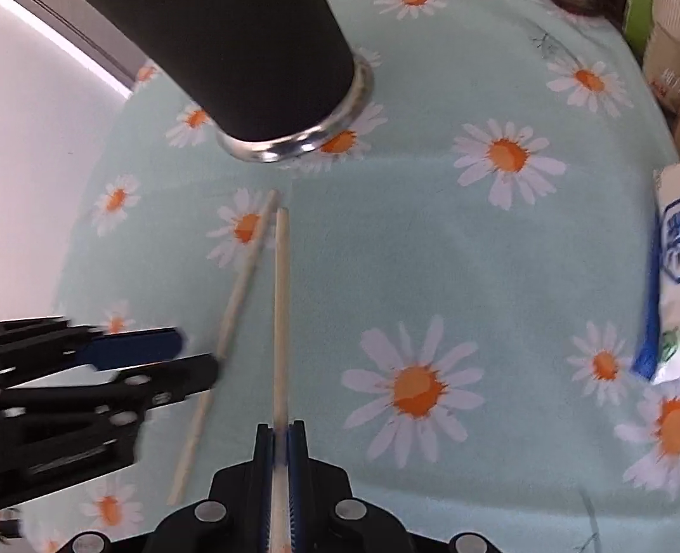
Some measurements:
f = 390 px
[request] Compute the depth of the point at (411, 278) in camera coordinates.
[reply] The point at (411, 278) has a depth from the camera of 19.0 cm.
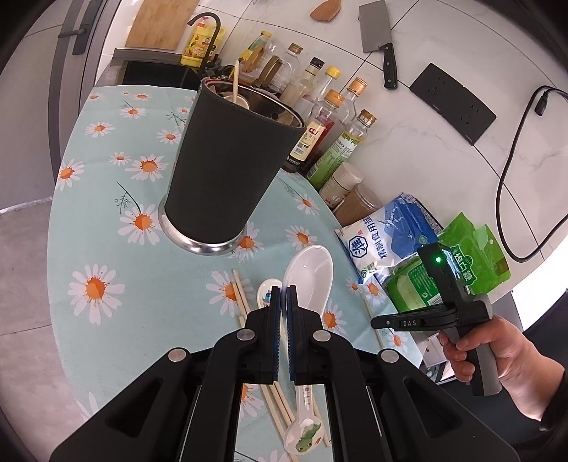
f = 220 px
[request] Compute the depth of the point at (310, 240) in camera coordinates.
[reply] The point at (310, 240) has a depth from the camera of 35.4 cm.
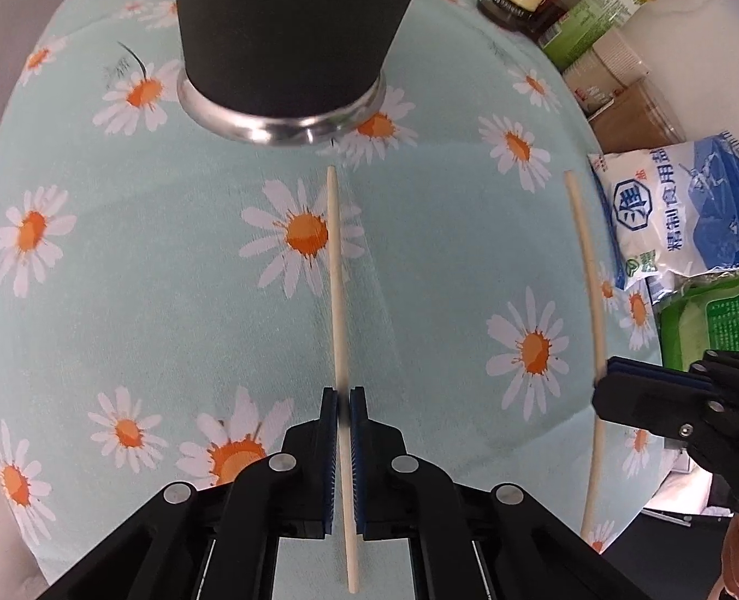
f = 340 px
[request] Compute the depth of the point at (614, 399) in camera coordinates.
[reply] The point at (614, 399) has a depth from the camera of 9.4 cm.
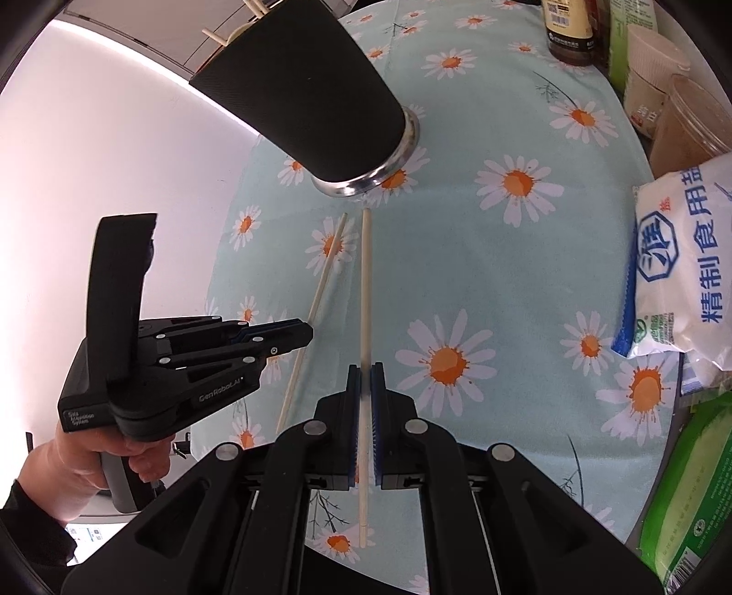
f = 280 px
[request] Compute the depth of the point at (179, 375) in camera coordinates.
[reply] The point at (179, 375) has a depth from the camera of 11.3 cm.
